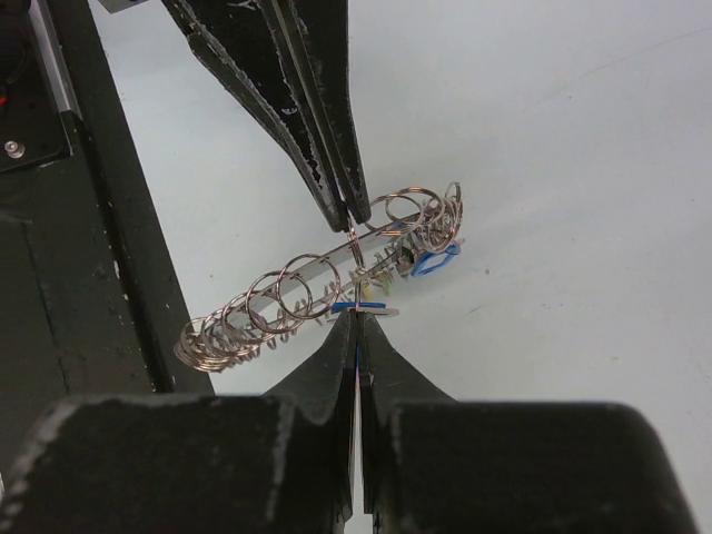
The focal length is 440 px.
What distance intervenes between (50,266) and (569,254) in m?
0.45

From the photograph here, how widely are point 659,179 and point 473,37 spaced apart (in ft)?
0.75

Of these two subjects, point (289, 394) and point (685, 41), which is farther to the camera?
point (685, 41)

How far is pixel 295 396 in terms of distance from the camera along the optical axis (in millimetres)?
78

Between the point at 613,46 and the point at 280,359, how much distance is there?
45.1 cm

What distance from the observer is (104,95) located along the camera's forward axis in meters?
0.39

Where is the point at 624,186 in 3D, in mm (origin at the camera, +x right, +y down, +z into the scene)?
(252, -80, 412)

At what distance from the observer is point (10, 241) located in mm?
351

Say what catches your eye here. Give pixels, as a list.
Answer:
- blue key (362, 304)

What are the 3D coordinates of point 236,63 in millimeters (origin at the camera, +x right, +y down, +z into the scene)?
(-32, -54, 112)

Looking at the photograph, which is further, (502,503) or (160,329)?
(160,329)

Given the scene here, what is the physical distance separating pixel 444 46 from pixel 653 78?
21.6 centimetres

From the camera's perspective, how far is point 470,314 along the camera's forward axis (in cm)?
37.7

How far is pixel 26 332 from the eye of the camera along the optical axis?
0.34m

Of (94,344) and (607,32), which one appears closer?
(94,344)

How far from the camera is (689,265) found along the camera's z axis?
1.315ft

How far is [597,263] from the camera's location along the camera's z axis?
0.40 meters

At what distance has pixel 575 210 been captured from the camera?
0.41m
